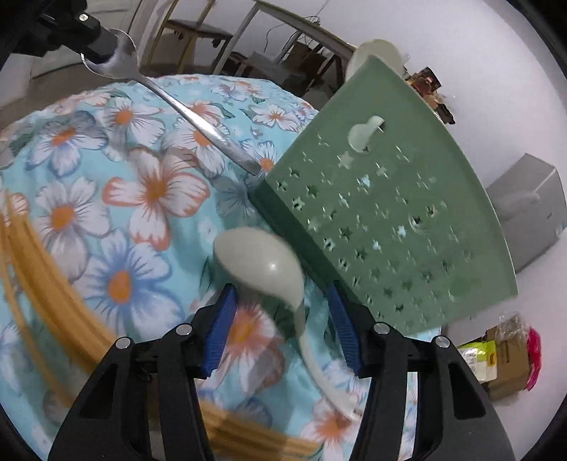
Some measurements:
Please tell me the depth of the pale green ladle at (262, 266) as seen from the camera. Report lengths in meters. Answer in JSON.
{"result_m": 0.120}
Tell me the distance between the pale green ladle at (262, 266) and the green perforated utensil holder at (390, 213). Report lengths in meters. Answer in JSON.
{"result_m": 0.083}
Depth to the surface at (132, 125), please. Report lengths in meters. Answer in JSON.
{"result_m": 0.124}
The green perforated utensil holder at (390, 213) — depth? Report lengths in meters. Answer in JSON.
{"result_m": 0.121}
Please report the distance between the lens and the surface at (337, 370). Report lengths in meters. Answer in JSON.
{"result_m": 0.137}
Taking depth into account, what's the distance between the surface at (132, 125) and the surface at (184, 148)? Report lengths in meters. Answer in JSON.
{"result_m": 0.053}
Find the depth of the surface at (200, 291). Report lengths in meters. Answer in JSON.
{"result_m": 0.114}
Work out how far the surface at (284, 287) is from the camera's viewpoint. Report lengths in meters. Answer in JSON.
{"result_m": 0.122}
